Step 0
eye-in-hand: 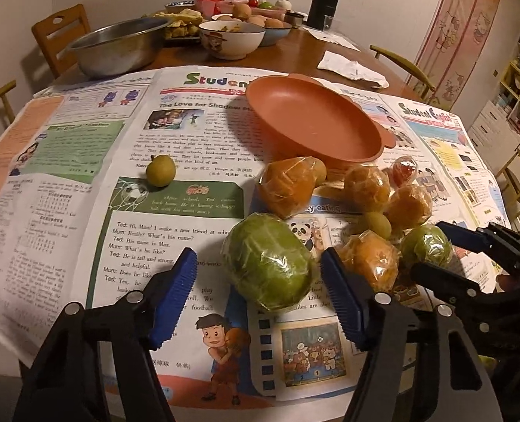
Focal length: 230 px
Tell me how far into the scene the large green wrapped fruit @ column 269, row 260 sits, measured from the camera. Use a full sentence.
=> Along the camera's viewing axis, the large green wrapped fruit @ column 269, row 260 is 10.4 cm out.
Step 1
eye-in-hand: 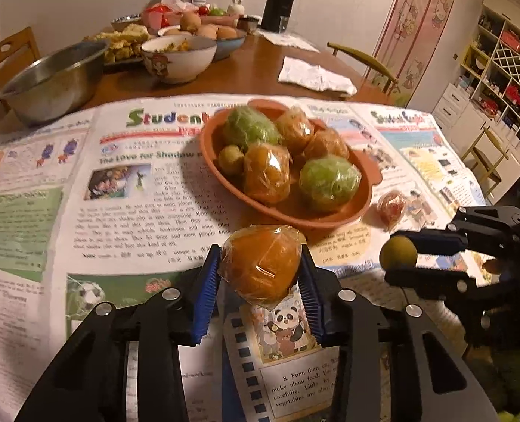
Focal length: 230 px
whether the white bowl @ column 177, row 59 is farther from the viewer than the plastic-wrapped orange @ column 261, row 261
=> Yes.
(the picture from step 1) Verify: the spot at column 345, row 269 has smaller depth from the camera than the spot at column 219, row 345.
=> No.
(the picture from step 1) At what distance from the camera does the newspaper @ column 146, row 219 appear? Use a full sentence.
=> Judging by eye, the newspaper @ column 146, row 219 is 15.0 cm from the camera.
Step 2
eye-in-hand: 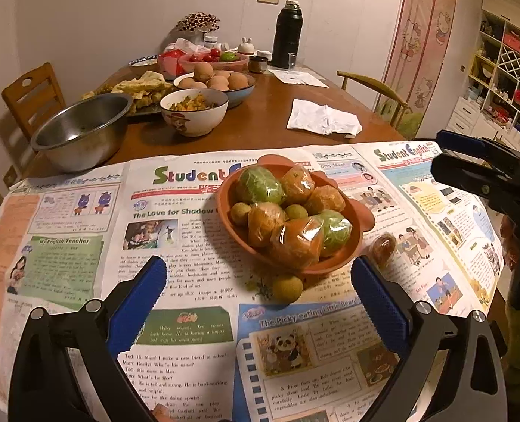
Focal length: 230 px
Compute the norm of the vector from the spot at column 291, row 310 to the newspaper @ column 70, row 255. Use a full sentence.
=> Going straight from the spot at column 291, row 310 to the newspaper @ column 70, row 255 covers 23.0 cm.
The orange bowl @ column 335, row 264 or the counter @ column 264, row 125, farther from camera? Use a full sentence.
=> Given the orange bowl @ column 335, row 264 and the counter @ column 264, row 125, the farther one from the lens is the counter.
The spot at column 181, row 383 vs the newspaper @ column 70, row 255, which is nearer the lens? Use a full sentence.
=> Measured from the camera, the closer of the spot at column 181, row 383 and the newspaper @ column 70, row 255 is the spot at column 181, row 383.
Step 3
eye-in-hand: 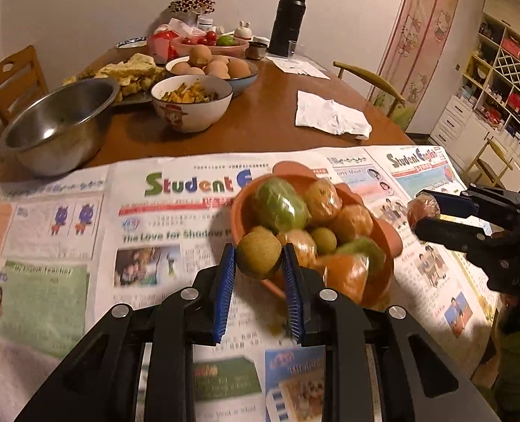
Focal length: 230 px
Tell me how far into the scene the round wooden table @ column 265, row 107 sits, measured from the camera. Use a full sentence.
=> The round wooden table @ column 265, row 107 has a depth from the camera of 38.2 cm.
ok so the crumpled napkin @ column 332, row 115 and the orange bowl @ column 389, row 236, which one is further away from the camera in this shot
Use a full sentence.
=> When the crumpled napkin @ column 332, row 115 and the orange bowl @ column 389, row 236 are compared by camera distance, the farther is the crumpled napkin.
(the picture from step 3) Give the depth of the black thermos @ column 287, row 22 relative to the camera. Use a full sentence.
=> The distance between the lens and the black thermos @ column 287, row 22 is 60.3 cm.
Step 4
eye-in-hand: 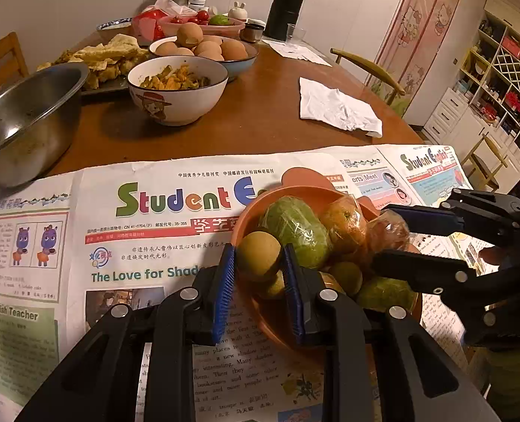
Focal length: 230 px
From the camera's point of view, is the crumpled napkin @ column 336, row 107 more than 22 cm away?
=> Yes.
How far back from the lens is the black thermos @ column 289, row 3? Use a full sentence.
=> In camera coordinates, the black thermos @ column 289, row 3 has a depth of 51.0 cm.
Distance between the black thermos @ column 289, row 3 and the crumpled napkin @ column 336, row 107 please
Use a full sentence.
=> Measured point to point, the black thermos @ column 289, row 3 and the crumpled napkin @ column 336, row 107 are 52.0 cm apart.
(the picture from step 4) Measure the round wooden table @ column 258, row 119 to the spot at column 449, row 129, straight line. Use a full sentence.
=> The actual distance between the round wooden table @ column 258, row 119 and the spot at column 449, row 129 is close to 311.3 cm.
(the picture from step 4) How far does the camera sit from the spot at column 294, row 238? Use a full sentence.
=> Measured from the camera, the spot at column 294, row 238 is 13.4 cm away.
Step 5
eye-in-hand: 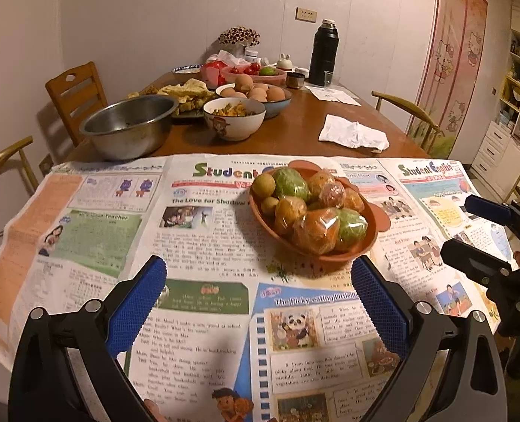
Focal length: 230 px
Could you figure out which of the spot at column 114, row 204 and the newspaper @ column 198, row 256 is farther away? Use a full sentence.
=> Between the spot at column 114, row 204 and the newspaper @ column 198, row 256, the object deeper in the scene is the spot at column 114, row 204.
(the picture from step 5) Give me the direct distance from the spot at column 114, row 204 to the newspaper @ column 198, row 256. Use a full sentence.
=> The distance separating the spot at column 114, row 204 and the newspaper @ column 198, row 256 is roughly 14.6 cm.
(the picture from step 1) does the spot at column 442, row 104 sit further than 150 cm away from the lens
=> Yes.
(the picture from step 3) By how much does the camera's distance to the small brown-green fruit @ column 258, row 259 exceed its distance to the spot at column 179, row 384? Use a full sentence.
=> Relative to the spot at column 179, row 384, the small brown-green fruit @ column 258, row 259 is further back by 6.9 cm.
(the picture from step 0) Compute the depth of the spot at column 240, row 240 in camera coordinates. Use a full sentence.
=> Measured from the camera, the spot at column 240, row 240 is 11.0 cm away.
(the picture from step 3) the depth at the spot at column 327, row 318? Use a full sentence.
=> The camera's distance to the spot at column 327, row 318 comes out to 7.3 cm.
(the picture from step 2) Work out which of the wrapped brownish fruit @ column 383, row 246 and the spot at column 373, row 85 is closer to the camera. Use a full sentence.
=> Between the wrapped brownish fruit @ column 383, row 246 and the spot at column 373, row 85, the lens is nearest to the wrapped brownish fruit @ column 383, row 246.
